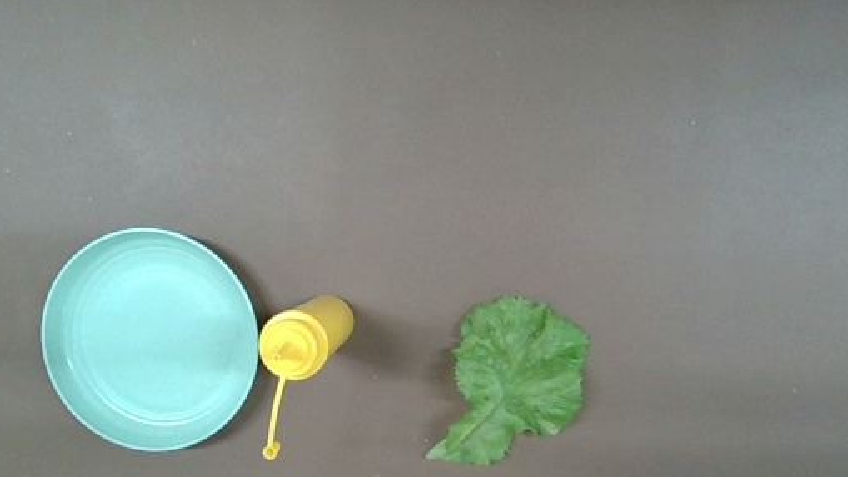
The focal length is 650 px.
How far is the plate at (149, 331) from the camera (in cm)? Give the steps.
Physical size ~ 19.6 cm
Opposite edges: (149, 229), (149, 449)
Size in pixels = 449 - 229 = 220 px
Distance = focal length * physical size / size in pixels = 650 * 19.6 / 220 = 57.9 cm
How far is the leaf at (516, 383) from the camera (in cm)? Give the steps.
Physical size ~ 14.3 cm
Opposite edges: (496, 461), (538, 303)
Size in pixels = sqrt((538 - 496)**2 + (461 - 303)**2) = 163 px
Distance = focal length * physical size / size in pixels = 650 * 14.3 / 163 = 57.0 cm
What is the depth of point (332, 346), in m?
0.460
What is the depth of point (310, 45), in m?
0.554
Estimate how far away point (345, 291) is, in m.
0.572
